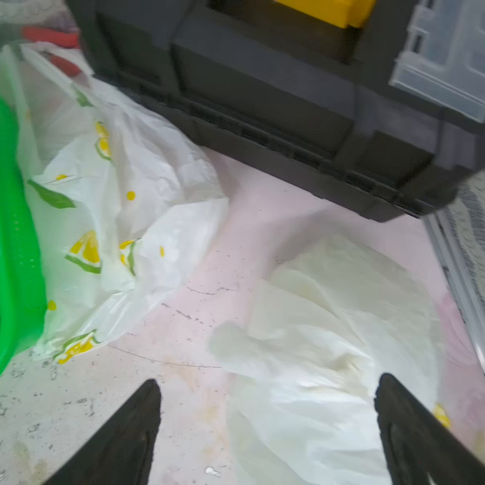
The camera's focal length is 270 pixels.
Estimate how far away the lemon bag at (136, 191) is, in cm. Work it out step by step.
Real span ≈ 21.9 cm
Edge pixels: (28, 205), (218, 182)
Span in pixels = √((218 − 28)² + (205 − 182)²) = 191 px
Distance = focal length × real span ÷ span in pixels = 270 × 21.9 ÷ 191 = 31.0 cm
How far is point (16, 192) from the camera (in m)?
0.295
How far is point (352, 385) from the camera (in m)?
0.187
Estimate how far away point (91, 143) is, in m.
0.320
